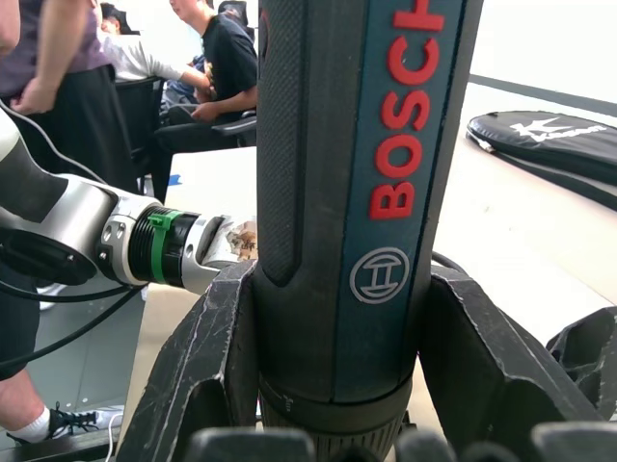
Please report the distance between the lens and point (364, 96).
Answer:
Its depth is about 0.056 meters.
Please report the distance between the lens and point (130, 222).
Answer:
Its depth is about 0.261 meters.
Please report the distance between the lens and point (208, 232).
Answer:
Its depth is about 0.264 meters.
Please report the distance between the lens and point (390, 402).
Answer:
Its depth is about 0.083 meters.
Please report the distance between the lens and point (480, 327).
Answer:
Its depth is about 0.064 meters.
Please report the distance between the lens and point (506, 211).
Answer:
Its depth is about 0.471 meters.
